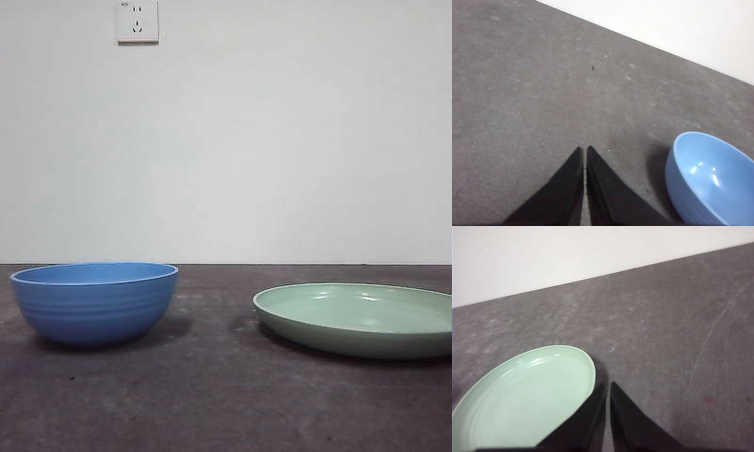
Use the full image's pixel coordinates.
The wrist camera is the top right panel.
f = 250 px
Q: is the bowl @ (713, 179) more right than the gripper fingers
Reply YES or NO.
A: YES.
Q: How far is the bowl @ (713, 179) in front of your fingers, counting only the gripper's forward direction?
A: Approx. 150 millimeters.
